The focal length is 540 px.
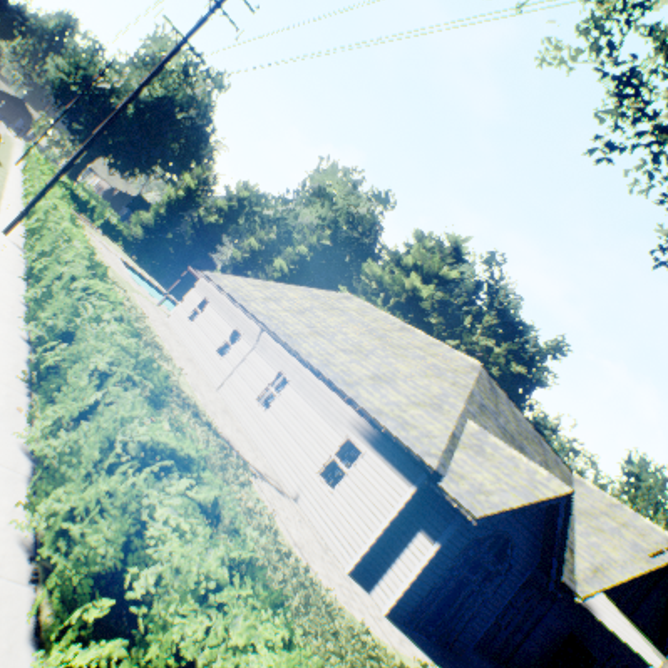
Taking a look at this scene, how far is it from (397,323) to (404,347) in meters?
3.25

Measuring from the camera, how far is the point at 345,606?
11.9 m

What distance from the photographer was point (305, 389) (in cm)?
1926

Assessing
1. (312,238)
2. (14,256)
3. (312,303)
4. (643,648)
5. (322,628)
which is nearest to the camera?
(322,628)

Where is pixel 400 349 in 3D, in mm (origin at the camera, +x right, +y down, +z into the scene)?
(2634, 525, 22338)

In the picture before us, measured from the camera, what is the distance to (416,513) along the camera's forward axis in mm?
14617

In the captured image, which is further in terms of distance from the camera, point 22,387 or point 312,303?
point 312,303

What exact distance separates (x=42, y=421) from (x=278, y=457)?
11562 millimetres

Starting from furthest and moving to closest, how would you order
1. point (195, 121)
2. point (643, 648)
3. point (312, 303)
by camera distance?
point (195, 121) > point (312, 303) > point (643, 648)

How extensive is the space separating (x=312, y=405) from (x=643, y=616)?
1748 cm

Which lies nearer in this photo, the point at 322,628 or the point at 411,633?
the point at 322,628

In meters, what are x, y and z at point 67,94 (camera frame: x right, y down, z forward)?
(-32.62, -29.31, 61.01)

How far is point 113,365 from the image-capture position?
23.6ft

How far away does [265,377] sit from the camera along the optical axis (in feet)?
69.3

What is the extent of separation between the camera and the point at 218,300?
1084 inches

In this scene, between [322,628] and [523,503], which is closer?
[322,628]

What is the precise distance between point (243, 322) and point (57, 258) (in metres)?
12.2

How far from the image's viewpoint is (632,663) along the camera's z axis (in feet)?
83.6

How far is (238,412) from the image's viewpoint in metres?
20.9

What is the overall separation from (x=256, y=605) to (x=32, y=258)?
50.0 ft

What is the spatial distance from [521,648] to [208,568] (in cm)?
1994

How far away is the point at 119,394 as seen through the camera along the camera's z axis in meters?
6.23

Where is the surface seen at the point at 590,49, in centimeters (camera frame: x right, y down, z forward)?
(508, -573, 1077)
